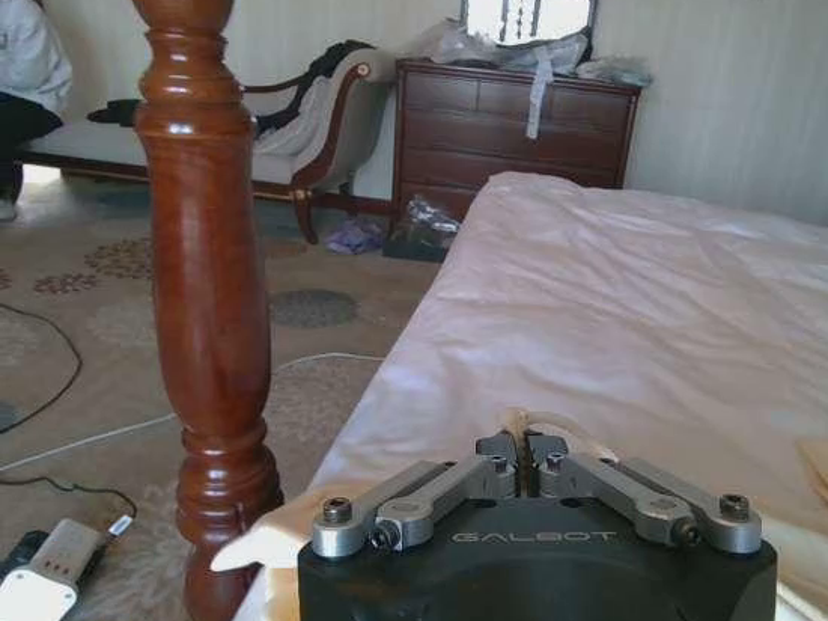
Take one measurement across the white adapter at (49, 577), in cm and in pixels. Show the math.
True size ≈ 8.9 cm
Opposite edges: (30, 562), (76, 599)
Apparent size = √((76 − 30)² + (599 − 562)²) = 59 px
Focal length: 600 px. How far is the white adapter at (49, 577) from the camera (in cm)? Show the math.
Depth = focal length × true size / apparent size = 600 × 8.9 / 59 = 90.5 cm
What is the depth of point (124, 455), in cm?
132.5
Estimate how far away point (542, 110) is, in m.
2.853
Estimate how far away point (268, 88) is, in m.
3.307
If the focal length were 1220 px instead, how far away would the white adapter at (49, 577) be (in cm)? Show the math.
Depth = focal length × true size / apparent size = 1220 × 8.9 / 59 = 184.0 cm
